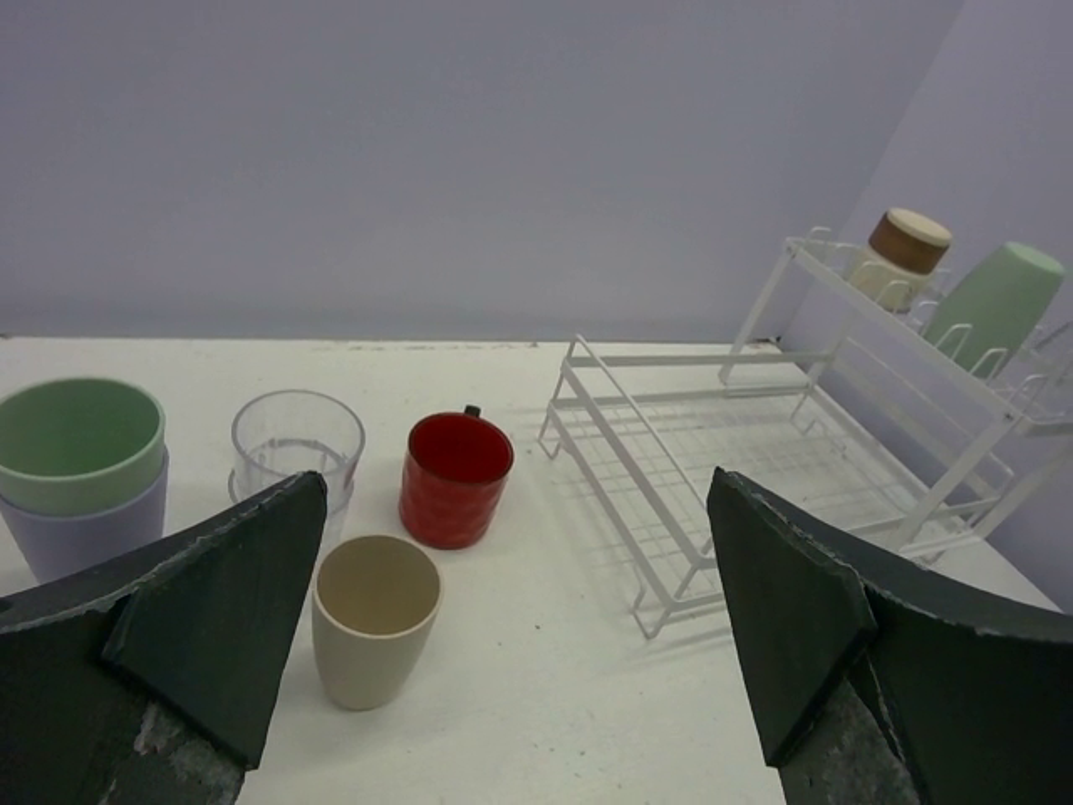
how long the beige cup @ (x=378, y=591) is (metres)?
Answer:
~0.110 metres
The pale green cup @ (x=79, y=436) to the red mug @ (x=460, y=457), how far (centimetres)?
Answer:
~28.6 centimetres
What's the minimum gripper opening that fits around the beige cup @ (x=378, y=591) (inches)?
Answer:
~2.6 inches
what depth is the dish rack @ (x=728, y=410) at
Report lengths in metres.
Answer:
~0.867 metres
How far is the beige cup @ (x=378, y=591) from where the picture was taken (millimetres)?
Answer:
~435 millimetres
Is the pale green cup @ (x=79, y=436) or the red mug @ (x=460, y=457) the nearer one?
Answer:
The pale green cup
